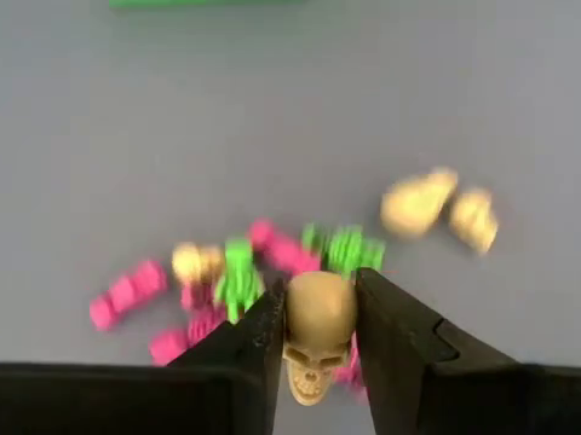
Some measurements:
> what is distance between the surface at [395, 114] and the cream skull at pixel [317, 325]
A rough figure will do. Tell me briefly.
It's about 139 mm.
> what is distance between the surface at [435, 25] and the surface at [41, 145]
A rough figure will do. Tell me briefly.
It's about 215 mm.
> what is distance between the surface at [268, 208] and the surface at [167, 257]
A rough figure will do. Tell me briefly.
It's about 51 mm.
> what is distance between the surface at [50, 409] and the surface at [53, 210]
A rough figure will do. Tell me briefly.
It's about 170 mm.
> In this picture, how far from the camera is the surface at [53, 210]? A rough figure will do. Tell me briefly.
I'd say 178 mm.
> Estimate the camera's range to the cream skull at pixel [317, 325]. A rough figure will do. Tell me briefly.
Estimated at 91 mm.
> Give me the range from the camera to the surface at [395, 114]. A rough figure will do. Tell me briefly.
Roughly 198 mm.
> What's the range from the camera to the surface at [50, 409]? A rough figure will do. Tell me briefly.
35 mm.
